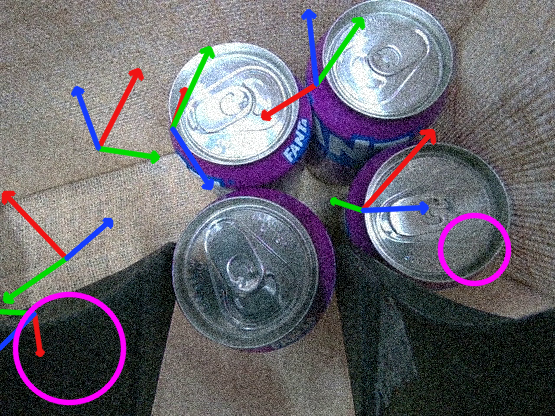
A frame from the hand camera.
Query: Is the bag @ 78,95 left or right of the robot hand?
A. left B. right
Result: A.
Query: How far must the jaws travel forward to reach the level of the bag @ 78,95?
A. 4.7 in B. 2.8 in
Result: B.
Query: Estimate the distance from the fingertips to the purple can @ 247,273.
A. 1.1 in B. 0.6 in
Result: A.
